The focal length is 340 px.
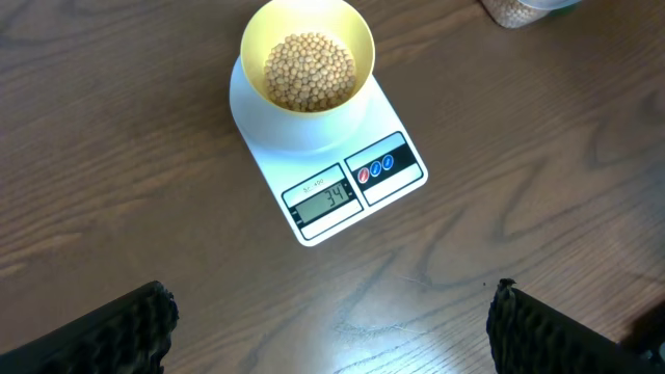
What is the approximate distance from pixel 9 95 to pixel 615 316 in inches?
27.31

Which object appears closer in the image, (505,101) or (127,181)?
(127,181)

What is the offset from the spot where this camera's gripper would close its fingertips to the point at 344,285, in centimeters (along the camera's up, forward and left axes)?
(-6.6, 25.1, -1.0)

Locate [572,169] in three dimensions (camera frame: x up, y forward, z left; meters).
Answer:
(0.020, 0.373, -0.264)

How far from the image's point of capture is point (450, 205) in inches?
14.30

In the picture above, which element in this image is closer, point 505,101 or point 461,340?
point 461,340

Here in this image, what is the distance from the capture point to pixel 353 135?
13.74 inches

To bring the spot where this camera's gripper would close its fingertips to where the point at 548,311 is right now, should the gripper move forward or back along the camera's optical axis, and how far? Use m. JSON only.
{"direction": "back", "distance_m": 0.018}

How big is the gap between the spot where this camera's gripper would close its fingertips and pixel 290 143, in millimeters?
253

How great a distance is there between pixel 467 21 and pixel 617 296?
1.137ft

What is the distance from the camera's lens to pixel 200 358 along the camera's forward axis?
0.331m

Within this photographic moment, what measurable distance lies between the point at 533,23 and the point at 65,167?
0.558 m

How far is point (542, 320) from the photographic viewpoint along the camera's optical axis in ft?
0.251

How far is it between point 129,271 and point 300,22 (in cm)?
30.6

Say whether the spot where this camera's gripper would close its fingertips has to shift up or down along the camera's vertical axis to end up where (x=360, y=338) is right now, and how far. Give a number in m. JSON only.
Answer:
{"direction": "down", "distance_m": 0.118}

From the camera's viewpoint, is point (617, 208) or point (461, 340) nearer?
point (461, 340)

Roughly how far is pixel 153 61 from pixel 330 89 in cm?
21.4

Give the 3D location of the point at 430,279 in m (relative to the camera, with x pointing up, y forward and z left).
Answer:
(-0.096, 0.350, -0.099)

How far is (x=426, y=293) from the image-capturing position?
1.140 ft

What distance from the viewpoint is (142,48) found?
38.3 centimetres

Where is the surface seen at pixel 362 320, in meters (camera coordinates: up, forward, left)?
(-0.135, 0.342, -0.027)

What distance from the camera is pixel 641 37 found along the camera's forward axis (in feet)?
1.319

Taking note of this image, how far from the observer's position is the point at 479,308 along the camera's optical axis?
13.64 inches

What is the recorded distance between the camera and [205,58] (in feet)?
1.256

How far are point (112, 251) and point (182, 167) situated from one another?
0.363 ft
